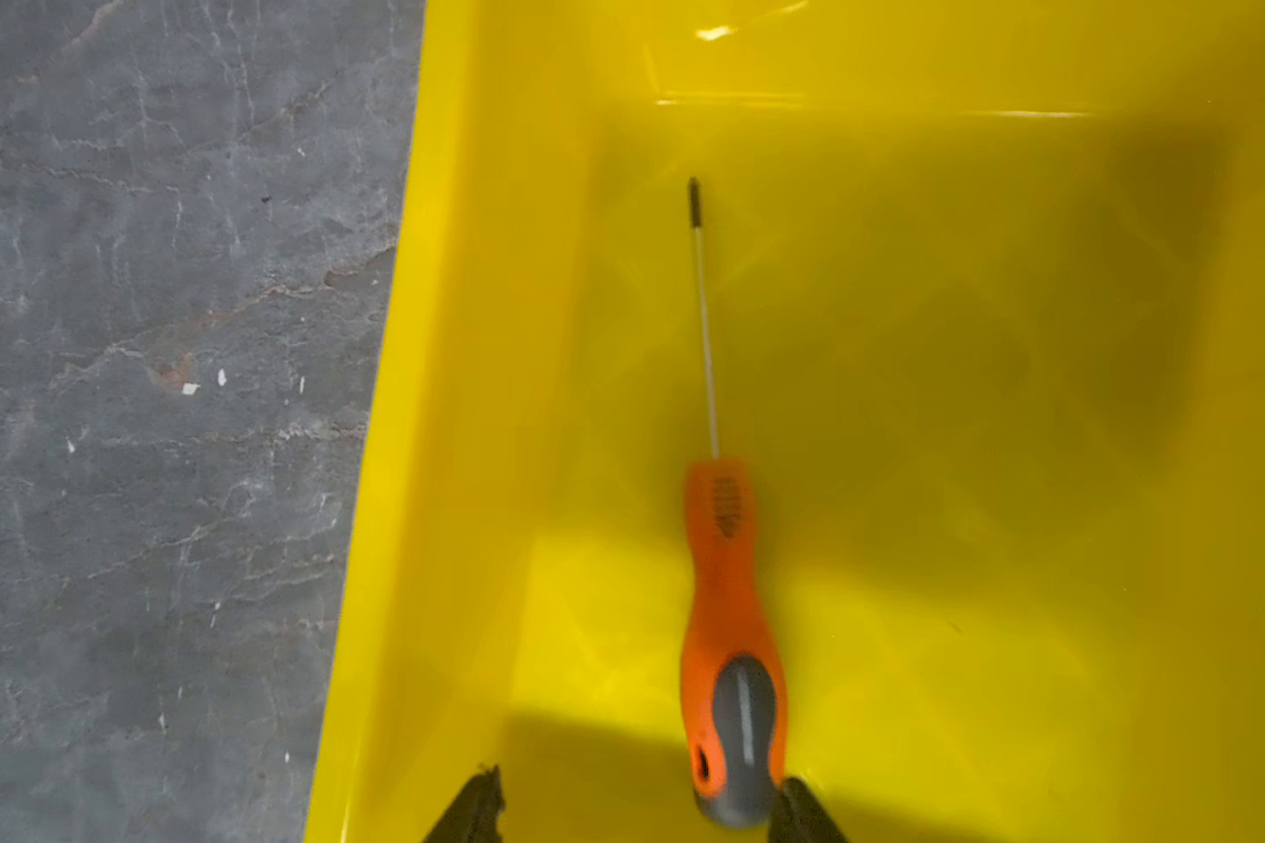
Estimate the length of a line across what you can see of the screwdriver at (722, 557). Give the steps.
Actual size ≈ 15.5 cm
Edge pixels: (693, 178), (743, 826)
Apparent size = √((743 - 693)² + (826 - 178)²) = 650 px
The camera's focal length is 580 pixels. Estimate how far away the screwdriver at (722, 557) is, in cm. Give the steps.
Distance = focal length × actual size / apparent size = 580 × 15.5 / 650 = 13.8 cm
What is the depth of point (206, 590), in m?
0.202
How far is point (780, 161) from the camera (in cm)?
15.6
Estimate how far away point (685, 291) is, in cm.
16.1
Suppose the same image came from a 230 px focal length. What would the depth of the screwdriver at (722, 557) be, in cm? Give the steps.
Distance = focal length × actual size / apparent size = 230 × 15.5 / 650 = 5.5 cm
